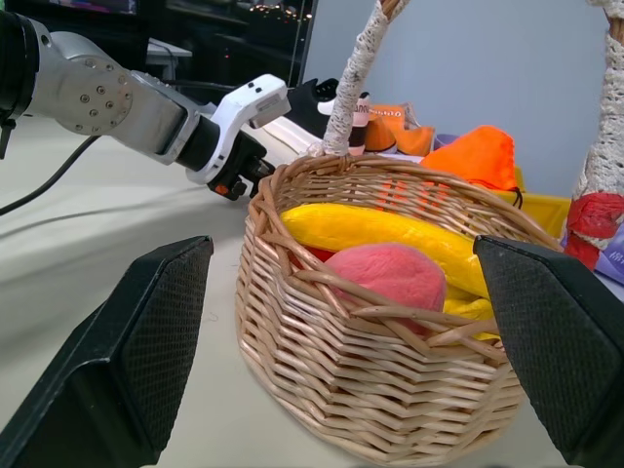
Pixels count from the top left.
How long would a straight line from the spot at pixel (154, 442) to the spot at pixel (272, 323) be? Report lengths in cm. 14.7 centimeters.
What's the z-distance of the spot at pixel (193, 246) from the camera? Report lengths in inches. 3.5 inches.
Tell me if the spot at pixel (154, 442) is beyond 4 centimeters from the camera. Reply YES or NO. YES.
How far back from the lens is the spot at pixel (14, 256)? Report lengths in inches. 11.1 inches.
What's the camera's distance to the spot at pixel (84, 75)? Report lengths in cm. 25.0 centimeters.
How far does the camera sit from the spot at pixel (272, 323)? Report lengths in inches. 8.4 inches.
